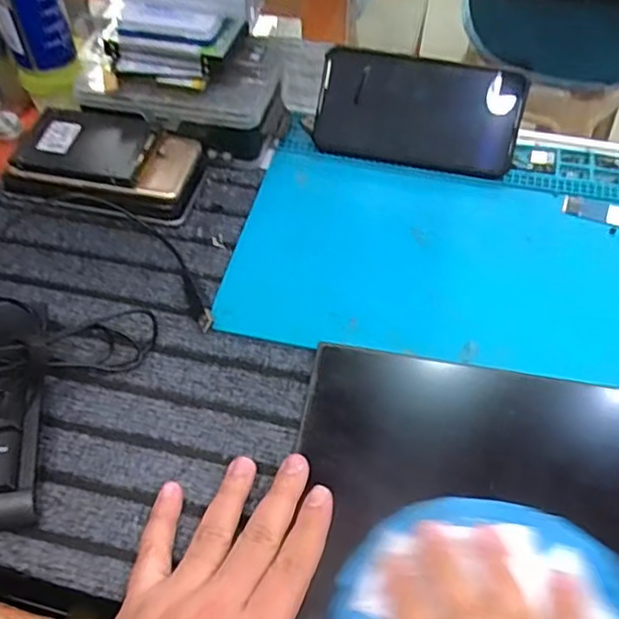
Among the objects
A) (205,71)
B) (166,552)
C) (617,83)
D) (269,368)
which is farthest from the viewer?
(617,83)

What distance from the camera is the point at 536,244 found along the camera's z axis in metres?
0.47

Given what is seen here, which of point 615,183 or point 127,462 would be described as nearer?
point 127,462

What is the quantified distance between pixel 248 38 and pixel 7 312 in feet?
0.92

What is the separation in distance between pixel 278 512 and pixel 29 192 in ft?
1.08

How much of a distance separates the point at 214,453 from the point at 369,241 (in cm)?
20.6

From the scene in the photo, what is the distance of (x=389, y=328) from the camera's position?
428 millimetres

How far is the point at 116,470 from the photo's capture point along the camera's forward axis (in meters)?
0.36

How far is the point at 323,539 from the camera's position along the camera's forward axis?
0.32 m

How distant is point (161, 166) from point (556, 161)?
12.64 inches

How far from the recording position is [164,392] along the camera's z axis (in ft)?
1.29

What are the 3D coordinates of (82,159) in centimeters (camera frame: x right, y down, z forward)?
(-17.4, -10.9, 48.4)

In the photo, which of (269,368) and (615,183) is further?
(615,183)

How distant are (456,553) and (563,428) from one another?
113 mm

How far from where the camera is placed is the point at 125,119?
1.664 feet

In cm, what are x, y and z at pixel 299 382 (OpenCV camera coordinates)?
(-0.7, 5.1, 39.7)

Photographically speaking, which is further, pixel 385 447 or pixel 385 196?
pixel 385 196

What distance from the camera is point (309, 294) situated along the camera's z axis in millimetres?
442

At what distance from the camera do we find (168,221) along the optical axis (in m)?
0.48

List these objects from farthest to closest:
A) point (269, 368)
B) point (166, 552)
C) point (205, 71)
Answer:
point (205, 71) > point (269, 368) > point (166, 552)

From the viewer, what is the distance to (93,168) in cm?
47.9

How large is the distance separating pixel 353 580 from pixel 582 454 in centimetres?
16.1

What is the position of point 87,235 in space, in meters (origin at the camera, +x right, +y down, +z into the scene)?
(-0.171, -0.053, 0.479)
